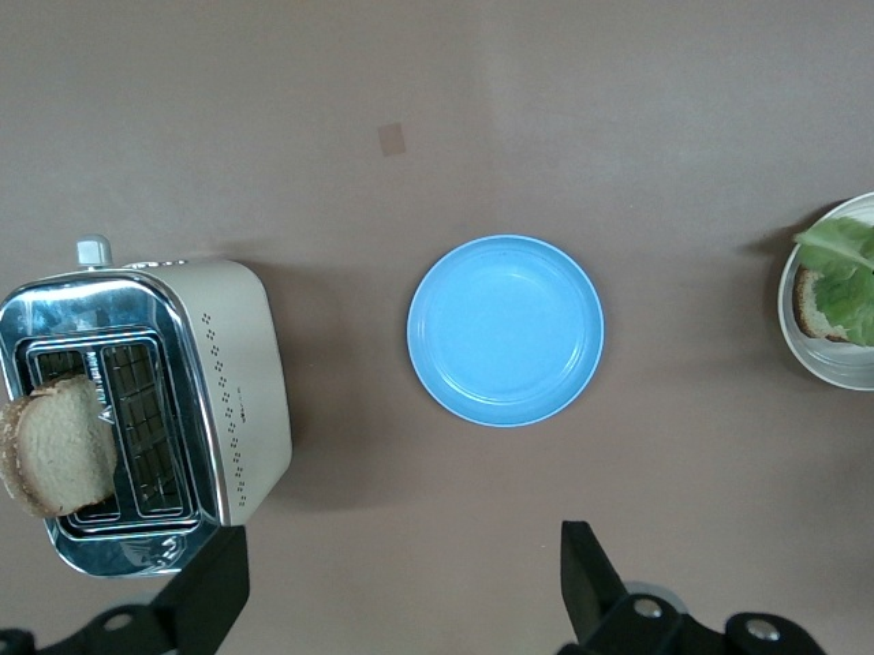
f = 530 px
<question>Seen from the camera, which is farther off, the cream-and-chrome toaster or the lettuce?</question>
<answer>lettuce</answer>
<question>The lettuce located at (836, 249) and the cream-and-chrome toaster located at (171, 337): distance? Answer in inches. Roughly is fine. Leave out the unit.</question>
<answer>22</answer>
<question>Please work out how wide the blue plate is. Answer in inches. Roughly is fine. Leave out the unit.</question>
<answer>8</answer>
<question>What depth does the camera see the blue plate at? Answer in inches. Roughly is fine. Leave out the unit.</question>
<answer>22</answer>
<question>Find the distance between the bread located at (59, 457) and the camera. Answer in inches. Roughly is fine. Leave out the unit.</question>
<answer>15</answer>
